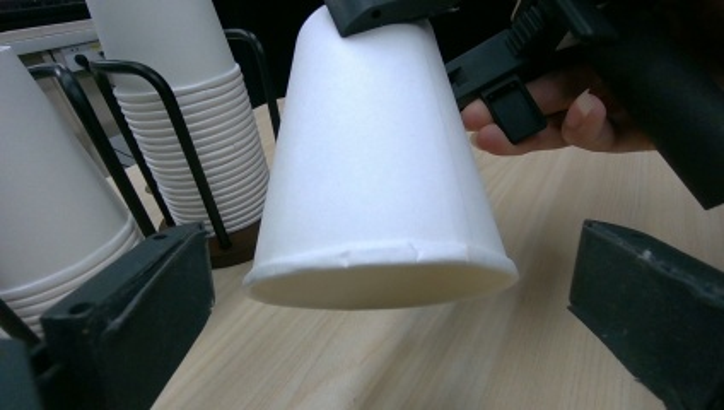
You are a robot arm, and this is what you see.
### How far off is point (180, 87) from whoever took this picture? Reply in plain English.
Close to 20.2 cm.

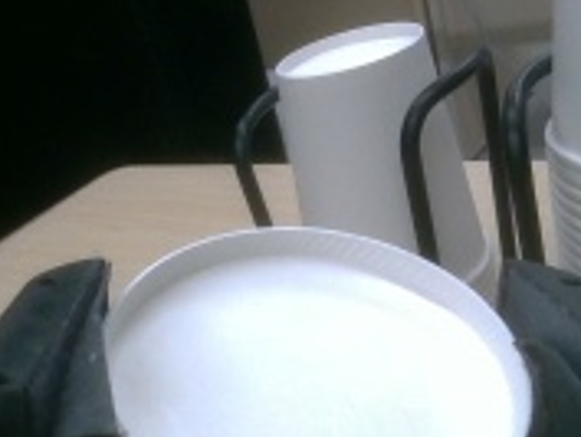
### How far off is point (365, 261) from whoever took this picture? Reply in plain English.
Close to 10.5 cm.

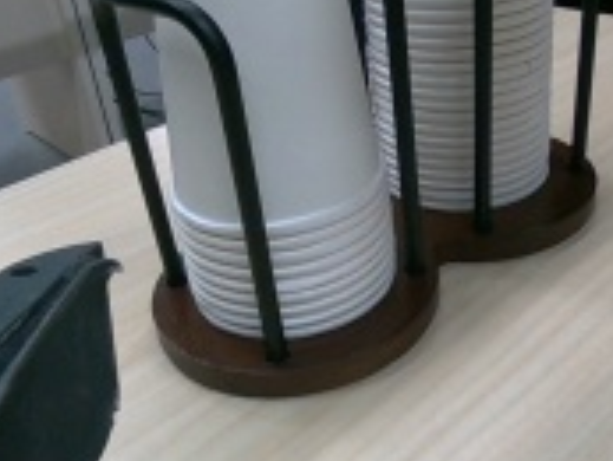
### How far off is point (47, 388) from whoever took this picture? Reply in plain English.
Close to 7.8 cm.

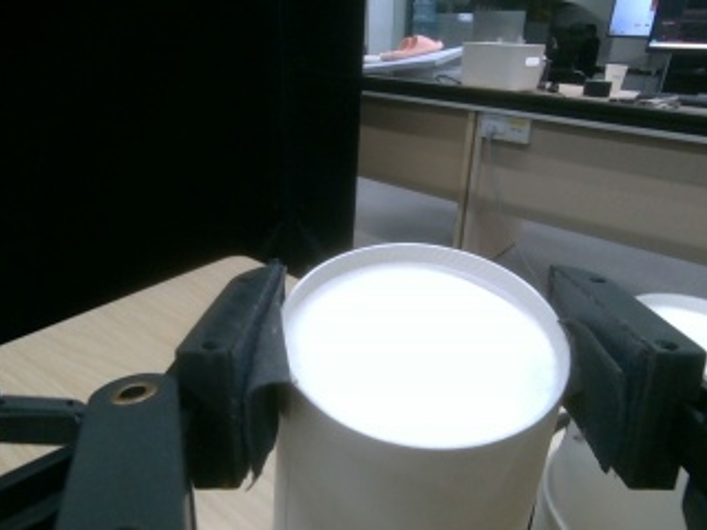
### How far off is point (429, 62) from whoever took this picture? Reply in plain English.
Close to 170.4 cm.

